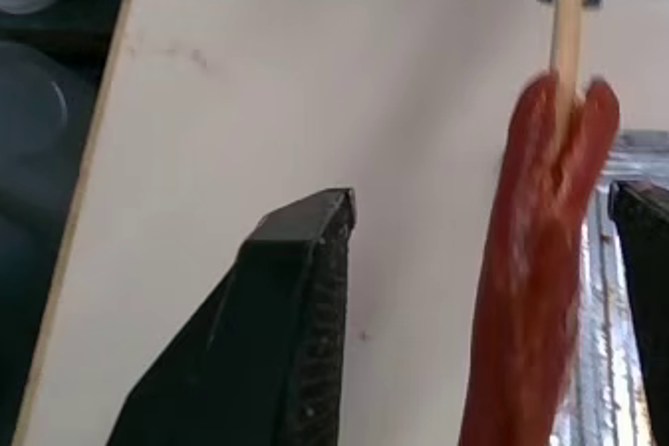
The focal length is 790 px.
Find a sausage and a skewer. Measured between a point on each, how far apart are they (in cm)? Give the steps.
Sausage: pixel (529, 282), depth ≈ 10.8 cm
Skewer: pixel (568, 4), depth ≈ 12.7 cm
Difference across the image ≈ 4.2 cm
Depth difference = 12.7 - 10.8 = 1.9 cm
Distance = √(difference across the image² + depth difference²) = √(4.2² + 1.9²) = 4.6 cm
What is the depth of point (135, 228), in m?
0.28
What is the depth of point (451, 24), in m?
0.32
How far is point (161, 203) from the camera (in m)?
0.28
